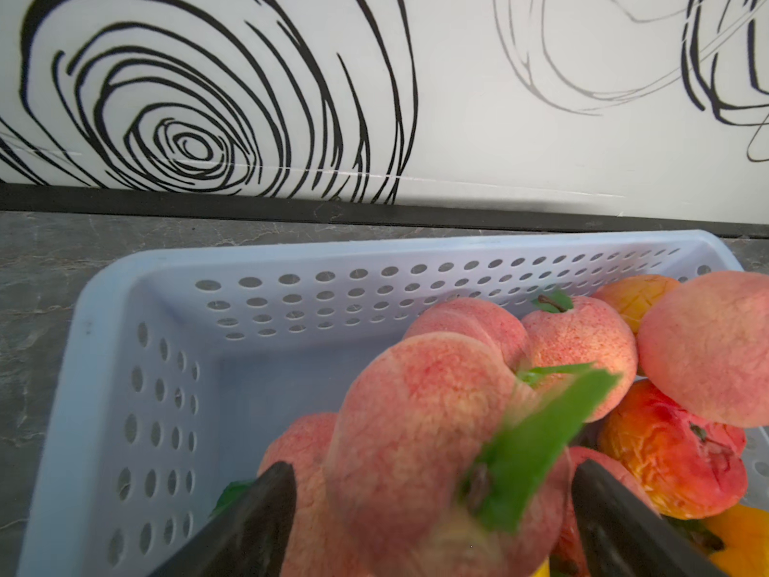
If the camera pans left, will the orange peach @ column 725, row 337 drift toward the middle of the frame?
No

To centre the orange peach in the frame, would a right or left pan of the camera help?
Right

